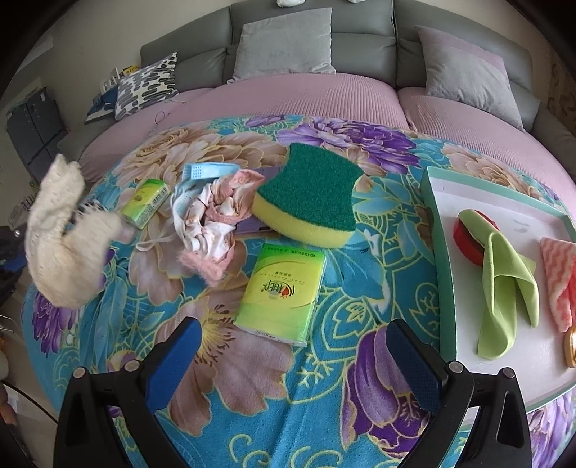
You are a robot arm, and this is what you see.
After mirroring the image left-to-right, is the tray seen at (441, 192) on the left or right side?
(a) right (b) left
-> (b)
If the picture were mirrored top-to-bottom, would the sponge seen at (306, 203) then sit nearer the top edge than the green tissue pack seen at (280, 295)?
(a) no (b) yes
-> (a)
